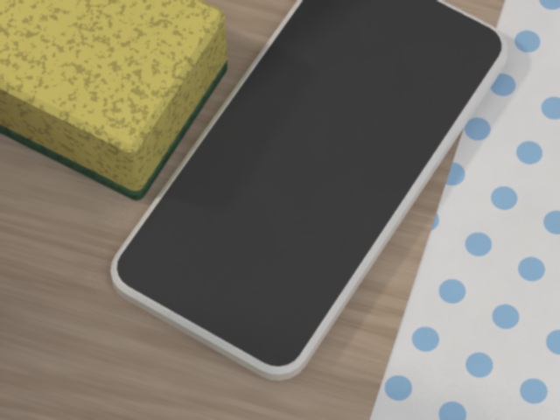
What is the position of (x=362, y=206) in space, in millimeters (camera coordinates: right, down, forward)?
(27, -1, 837)

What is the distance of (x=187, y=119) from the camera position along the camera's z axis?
0.85m

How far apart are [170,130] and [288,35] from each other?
0.06 metres

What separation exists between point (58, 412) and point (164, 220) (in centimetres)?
7.2

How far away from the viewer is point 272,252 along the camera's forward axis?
829mm

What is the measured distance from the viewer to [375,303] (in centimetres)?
83.0

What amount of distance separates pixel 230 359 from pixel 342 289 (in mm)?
43

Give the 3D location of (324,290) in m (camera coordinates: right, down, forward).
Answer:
(0.014, 0.026, 0.823)

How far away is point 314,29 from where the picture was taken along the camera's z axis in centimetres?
86.7

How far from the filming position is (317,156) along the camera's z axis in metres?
0.84

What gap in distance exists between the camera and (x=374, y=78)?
0.86m

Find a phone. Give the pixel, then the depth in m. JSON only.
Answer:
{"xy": [307, 175], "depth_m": 0.842}

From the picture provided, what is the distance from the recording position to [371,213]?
0.84m

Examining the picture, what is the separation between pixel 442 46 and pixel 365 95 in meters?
0.03

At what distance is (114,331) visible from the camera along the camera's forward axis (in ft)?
2.71
